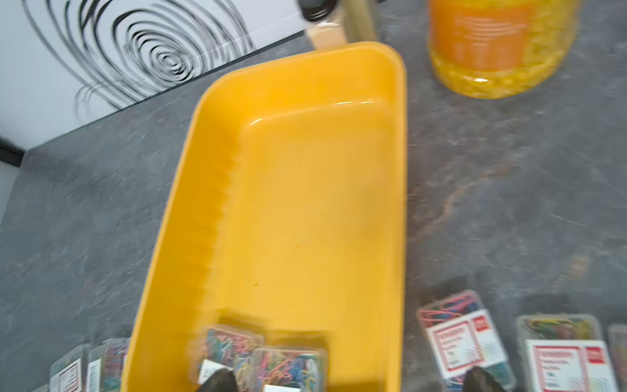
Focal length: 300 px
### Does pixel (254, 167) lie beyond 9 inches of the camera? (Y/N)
Y

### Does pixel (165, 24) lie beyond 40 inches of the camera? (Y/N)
N

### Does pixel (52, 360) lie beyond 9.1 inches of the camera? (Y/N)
Y

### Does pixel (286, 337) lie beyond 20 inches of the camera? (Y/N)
N

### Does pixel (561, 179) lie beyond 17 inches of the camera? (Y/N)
N

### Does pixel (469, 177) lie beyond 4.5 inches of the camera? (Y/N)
Y

